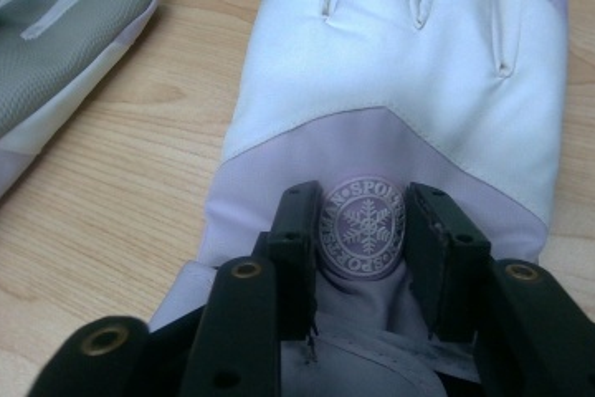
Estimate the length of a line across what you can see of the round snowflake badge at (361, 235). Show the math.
Real size ≈ 2.5 cm
Edges: (361, 179), (361, 278)
Apparent size = 278 - 179 = 99 px
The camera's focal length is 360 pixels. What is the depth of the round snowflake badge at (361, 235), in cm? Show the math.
Depth = focal length * real size / apparent size = 360 * 2.5 / 99 = 9.1 cm
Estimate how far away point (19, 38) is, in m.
0.149
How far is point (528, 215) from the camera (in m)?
0.109
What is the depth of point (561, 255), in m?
0.114
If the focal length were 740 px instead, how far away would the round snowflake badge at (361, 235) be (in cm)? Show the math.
Depth = focal length * real size / apparent size = 740 * 2.5 / 99 = 18.7 cm
